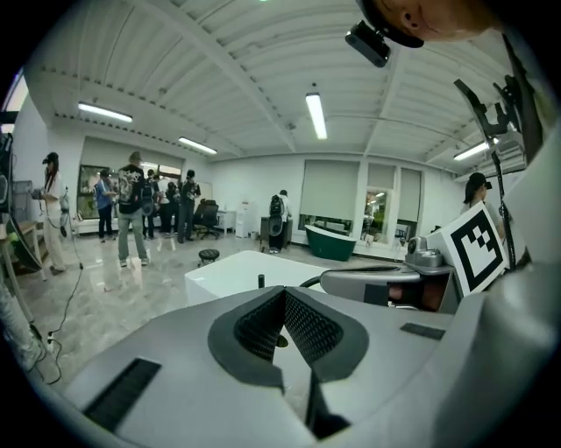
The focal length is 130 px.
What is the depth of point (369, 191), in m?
3.162
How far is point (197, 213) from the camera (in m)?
3.745
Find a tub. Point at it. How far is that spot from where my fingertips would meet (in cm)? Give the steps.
Where the fingertips would meet: pixel (291, 283), depth: about 11.0 cm
Tub: pixel (330, 246), depth: about 285.6 cm
Ahead = object depth - fingertip depth = 285.6 - 11.0 = 274.6 cm
Right of the fingertips: about 108.1 cm
Down from the fingertips: about 48.2 cm
Straight-line distance = sqrt(ahead^2 + right^2 + down^2) = sqrt(274.6^2 + 108.1^2 + 48.2^2) = 299.0 cm
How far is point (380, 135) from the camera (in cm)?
220.8
